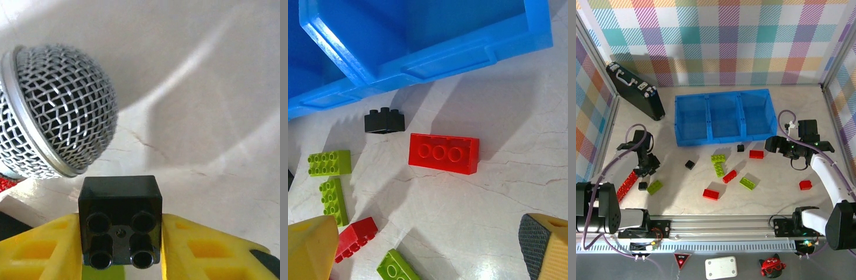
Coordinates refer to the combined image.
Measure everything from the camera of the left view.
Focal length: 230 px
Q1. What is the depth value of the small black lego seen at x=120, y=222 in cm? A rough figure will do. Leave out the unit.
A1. 8

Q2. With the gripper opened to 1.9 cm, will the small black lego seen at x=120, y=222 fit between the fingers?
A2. No

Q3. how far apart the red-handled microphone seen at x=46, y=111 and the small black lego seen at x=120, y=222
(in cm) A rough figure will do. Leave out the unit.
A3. 5

